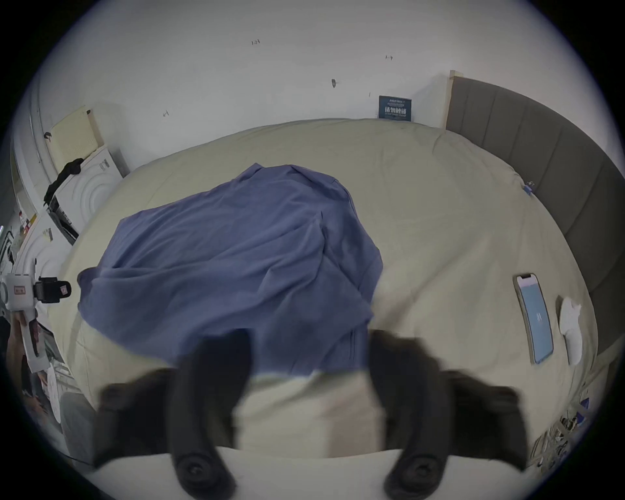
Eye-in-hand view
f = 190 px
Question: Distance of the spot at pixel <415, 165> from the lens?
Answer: 34.8 cm

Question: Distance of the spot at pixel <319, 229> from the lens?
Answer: 22.6 cm

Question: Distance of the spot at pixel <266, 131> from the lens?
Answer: 63.3 cm

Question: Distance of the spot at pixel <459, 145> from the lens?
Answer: 44.0 cm

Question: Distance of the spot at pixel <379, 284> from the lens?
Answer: 19.7 cm

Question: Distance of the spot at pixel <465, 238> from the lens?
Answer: 21.6 cm

